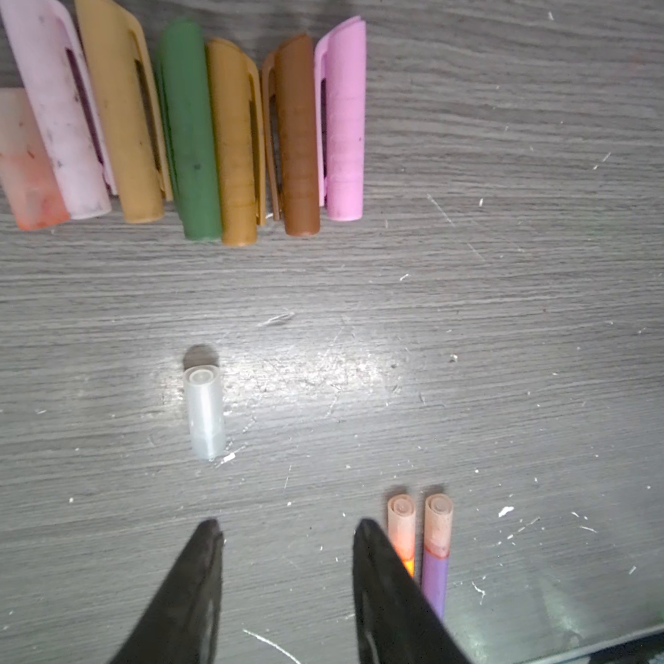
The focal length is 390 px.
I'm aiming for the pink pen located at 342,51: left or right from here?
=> right
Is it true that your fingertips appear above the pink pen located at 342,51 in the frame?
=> no
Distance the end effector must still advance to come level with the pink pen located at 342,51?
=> 8.4 cm
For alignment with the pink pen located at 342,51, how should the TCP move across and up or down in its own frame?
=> 2.0 cm right, then 10.3 cm up
